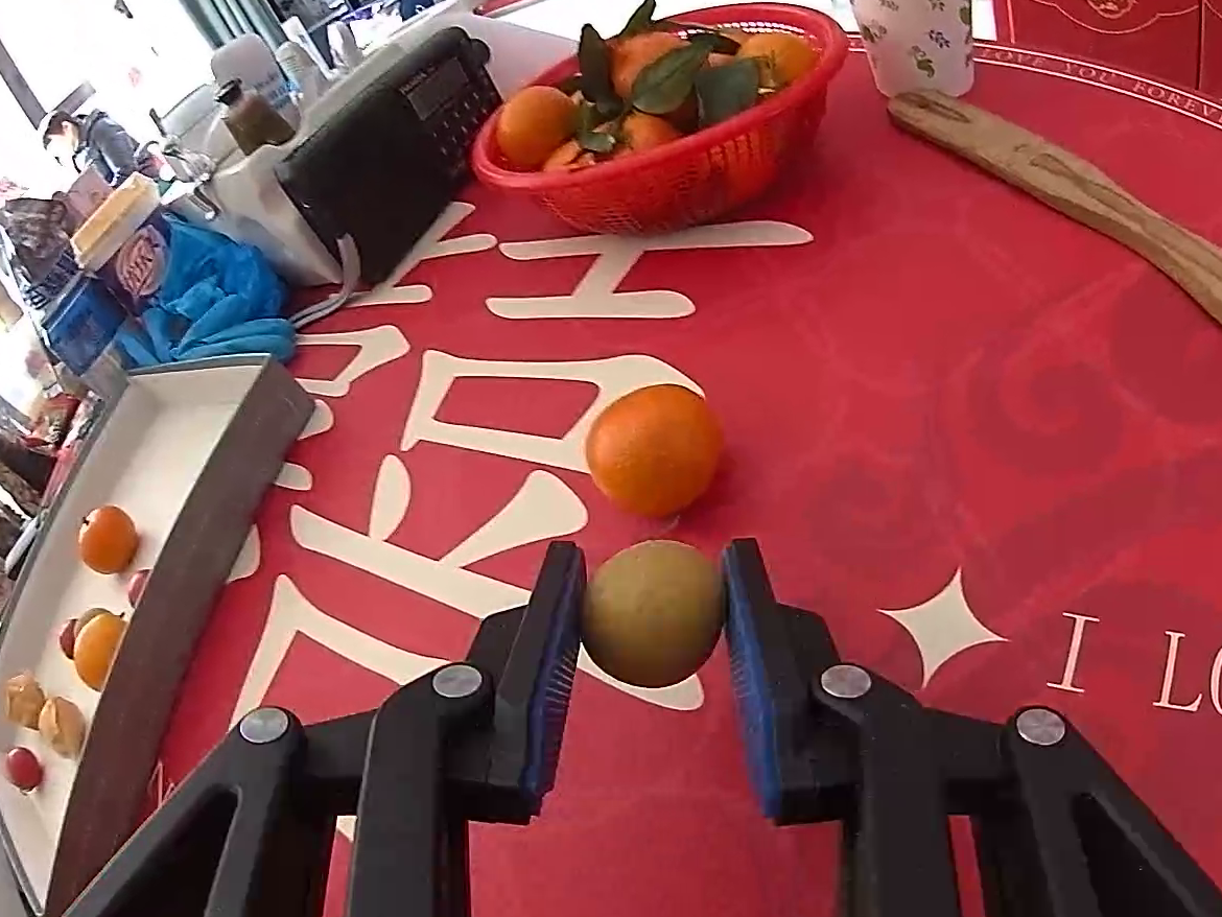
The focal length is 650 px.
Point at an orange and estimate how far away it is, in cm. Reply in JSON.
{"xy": [655, 445], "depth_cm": 15.3}
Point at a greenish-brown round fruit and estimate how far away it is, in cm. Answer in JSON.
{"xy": [655, 601], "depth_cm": 10.5}
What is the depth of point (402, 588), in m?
0.187
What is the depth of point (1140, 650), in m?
0.103
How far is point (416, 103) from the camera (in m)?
0.321
